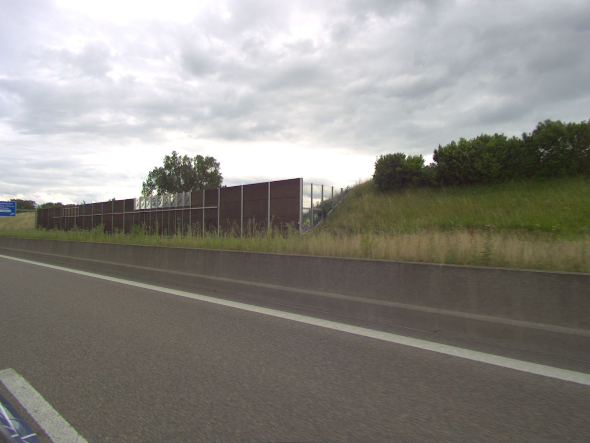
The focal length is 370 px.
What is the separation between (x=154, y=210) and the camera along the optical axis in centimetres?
6120

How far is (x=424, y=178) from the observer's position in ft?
136

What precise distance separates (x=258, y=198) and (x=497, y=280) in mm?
40252

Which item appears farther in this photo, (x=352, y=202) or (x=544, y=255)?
(x=352, y=202)

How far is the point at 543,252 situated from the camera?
5307mm

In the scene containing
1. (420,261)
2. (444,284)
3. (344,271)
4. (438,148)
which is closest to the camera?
(444,284)

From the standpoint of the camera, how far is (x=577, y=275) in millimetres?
4225

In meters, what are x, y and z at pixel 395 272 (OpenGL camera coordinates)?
(1.52, -0.76, -5.60)

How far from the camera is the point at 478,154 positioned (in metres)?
38.9

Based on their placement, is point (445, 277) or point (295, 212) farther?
point (295, 212)

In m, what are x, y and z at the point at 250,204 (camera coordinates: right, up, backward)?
(-5.42, 1.99, -45.13)

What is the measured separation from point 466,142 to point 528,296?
38.5m

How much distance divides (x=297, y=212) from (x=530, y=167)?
22672 millimetres

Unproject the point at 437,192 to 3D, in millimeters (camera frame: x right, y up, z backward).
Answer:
(15507, 3033, -40260)

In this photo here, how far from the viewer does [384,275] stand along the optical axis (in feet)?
18.8

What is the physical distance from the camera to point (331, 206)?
160 feet

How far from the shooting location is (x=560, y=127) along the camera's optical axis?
33100 millimetres

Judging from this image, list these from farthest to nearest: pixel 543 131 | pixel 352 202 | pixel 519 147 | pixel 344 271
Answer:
1. pixel 352 202
2. pixel 519 147
3. pixel 543 131
4. pixel 344 271

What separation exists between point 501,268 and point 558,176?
36419 millimetres

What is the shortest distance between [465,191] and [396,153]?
10.0 m

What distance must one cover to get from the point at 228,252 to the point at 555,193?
33.8m

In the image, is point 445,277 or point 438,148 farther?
point 438,148

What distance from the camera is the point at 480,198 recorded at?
35510 millimetres
